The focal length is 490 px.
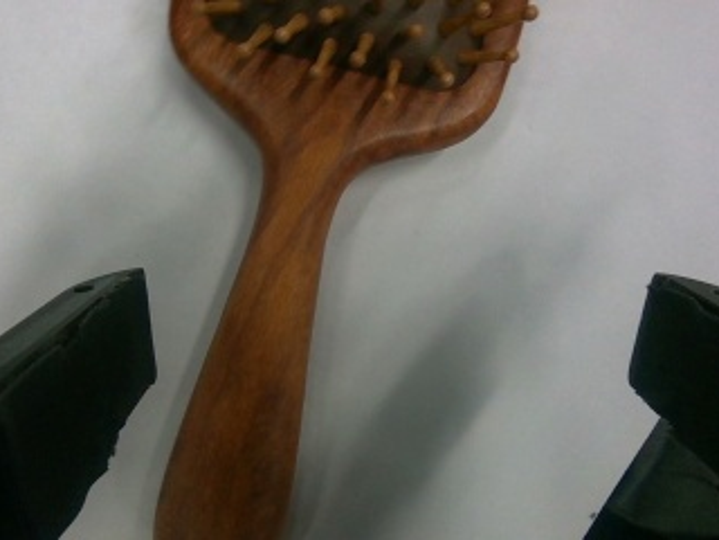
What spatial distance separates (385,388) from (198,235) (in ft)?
0.21

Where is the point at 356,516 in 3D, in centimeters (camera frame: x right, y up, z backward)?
(-0.1, -6.7, -13.3)

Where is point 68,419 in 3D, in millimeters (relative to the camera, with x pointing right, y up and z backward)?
(-42, -21, -68)

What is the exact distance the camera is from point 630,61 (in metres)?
0.14

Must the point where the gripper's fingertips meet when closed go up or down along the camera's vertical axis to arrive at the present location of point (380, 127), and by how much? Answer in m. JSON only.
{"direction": "up", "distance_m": 0.043}

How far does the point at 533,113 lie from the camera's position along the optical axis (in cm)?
13.7

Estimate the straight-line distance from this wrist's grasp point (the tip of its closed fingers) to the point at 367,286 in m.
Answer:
0.02

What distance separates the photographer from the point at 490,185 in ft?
0.45

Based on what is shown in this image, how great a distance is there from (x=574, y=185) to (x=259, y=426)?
0.345ft

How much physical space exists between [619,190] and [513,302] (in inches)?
1.71

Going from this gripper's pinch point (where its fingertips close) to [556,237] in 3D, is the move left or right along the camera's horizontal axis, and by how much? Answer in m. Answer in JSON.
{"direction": "right", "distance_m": 0.048}

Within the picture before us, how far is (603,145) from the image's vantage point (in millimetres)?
138

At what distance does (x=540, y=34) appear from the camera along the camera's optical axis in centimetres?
13.7

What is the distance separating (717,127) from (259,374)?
143 mm

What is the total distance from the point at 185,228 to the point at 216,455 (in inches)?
2.33

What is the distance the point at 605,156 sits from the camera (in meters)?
0.14

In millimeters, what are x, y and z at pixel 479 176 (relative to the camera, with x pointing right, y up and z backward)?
(33, 26, -136)

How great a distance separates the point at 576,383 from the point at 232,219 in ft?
0.34

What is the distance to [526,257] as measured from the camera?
0.14m

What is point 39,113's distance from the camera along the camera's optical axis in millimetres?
128

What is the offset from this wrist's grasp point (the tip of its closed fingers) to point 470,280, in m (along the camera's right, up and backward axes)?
(0.024, 0.005, -0.022)

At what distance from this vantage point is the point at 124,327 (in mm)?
84
